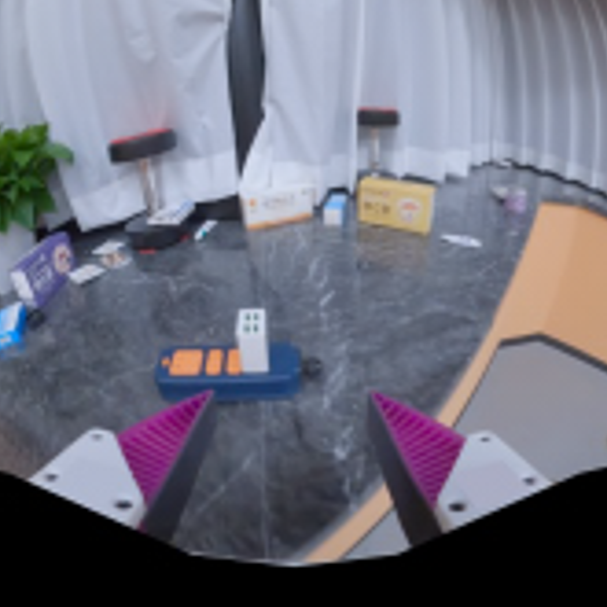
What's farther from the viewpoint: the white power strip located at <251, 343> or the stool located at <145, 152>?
the stool

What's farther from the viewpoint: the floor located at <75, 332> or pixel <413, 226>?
pixel <413, 226>

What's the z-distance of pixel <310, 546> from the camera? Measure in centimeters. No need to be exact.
about 21 cm

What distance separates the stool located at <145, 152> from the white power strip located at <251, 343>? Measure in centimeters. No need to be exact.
about 52 cm

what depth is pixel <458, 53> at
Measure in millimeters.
about 786 mm

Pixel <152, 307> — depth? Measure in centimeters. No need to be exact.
about 50 cm

